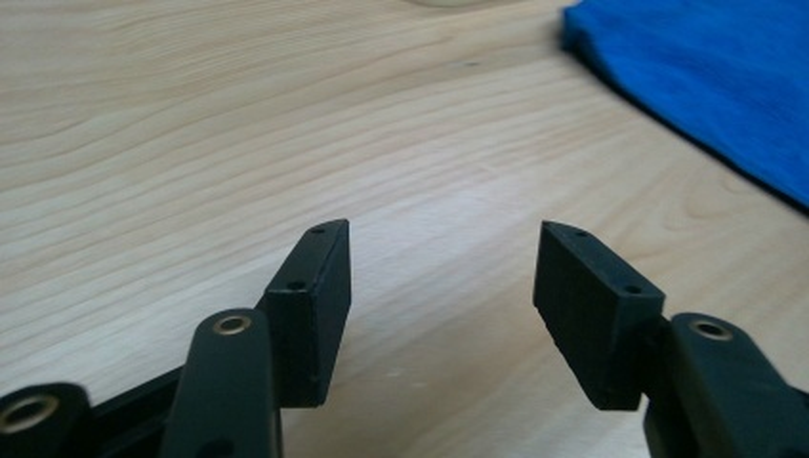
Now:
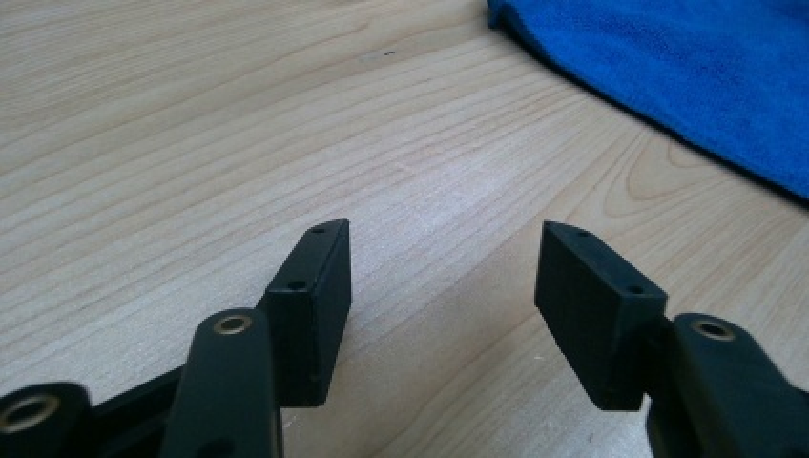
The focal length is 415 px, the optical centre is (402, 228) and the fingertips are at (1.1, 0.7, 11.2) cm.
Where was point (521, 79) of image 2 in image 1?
[590, 99]
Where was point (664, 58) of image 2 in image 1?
[723, 92]
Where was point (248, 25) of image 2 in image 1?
[347, 27]
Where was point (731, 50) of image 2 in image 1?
[786, 90]
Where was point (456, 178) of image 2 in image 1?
[532, 181]
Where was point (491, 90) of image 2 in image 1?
[563, 106]
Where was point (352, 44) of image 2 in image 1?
[438, 54]
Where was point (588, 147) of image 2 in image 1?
[651, 166]
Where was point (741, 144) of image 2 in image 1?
[790, 176]
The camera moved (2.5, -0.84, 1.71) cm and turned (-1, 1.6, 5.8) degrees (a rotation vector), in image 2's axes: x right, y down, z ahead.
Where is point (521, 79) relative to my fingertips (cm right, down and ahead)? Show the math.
Same point in image 1: (590, 99)
Lens distortion: small
Corrected for the turn = (590, 99) rotated by (1, -1.6, -5.8) degrees = (563, 75)
Disparity in x = 563 - 521 = 42 px
Pixels from centre = 563 - 402 = 161 px
Depth = (focal length · move right - pixels from centre · move ahead) / disparity = (415 · 2.5 - 161 · 1.71) / 42 = (1037.5 - 275.31) / 42 = 762.19 / 42 = 18.1 cm
Right of the camera = (x - centre x) · depth / focal length = (521 - 402) · 18.1 / 415 = 5.2 cm
Down from the camera = (y - centre y) · depth / focal length = (79 - 228) · 18.1 / 415 = -6.5 cm
Offset = (right, down, depth) - fingertips = (5.2, -6.5, 18.1) - (1.1, 0.7, 11.2) = (4.1, -7.2, 6.9) cm
Between the fingers? no
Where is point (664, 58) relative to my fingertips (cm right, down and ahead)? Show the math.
Same point in image 1: (723, 92)
Lens distortion: small
Corrected for the turn = (723, 92) rotated by (1, -1.6, -5.8) degrees = (691, 56)
Disparity in x = 691 - 664 = 27 px
Pixels from centre = 691 - 402 = 289 px
Depth = (focal length · move right - pixels from centre · move ahead) / disparity = (415 · 2.5 - 289 · 1.71) / 27 = (1037.5 - 494.19) / 27 = 543.31 / 27 = 20.1 cm
Right of the camera ≈ 12.8 cm
Down from the camera ≈ -8.4 cm
Offset = (right, down, depth) - fingertips = (12.8, -8.4, 20.1) - (1.1, 0.7, 11.2) = (11.7, -9.1, 8.9) cm
Between the fingers? no
